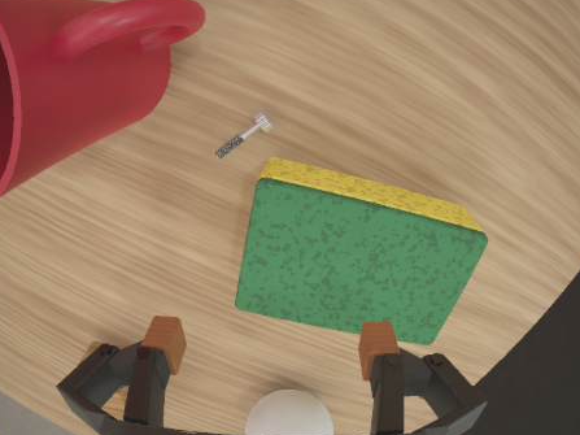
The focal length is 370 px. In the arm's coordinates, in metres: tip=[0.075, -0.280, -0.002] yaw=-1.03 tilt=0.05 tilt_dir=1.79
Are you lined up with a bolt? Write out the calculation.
Bolt: pixel (248, 131)
Where the gripper would land: (282, 265)
Error right in the image ≈ -0.019 m
Error up in the image ≈ 0.057 m
Image right, in the arm's axes = (cos(yaw), sin(yaw)) = (cos(-1.03), sin(-1.03)) = (0.515, -0.857)
Image up, in the arm's axes = (-sin(yaw), cos(yaw)) = (0.857, 0.515)
Move = error right × image right + error up × image up = -0.019 × (0.515, -0.857) + 0.057 × (0.857, 0.515) = (0.039, 0.046) m
Goal = tip + move = (0.075, -0.280) + (0.039, 0.046) = (0.114, -0.234) m
Length of the move = √(0.039² + 0.046²) = 0.060 m
Lined up (within 0.02 m)? 0.060 ≥ 0.02, so no
